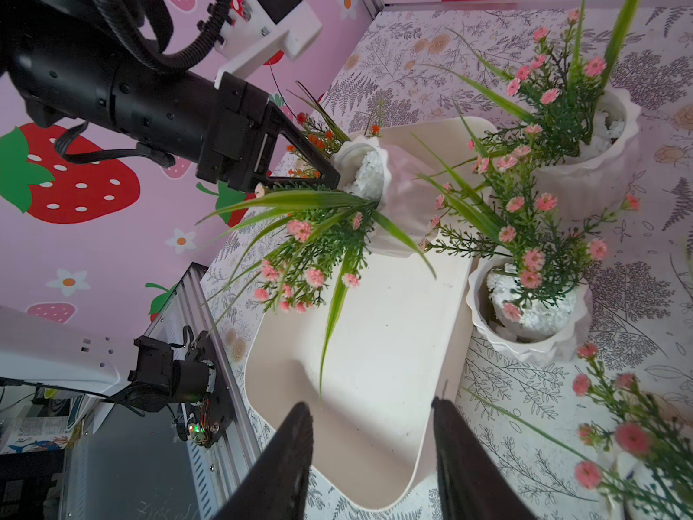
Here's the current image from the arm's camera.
from the fingertips, is the white ribbed pot at pixel [587, 185] under 11 centimetres away
Answer in JSON. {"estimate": false}
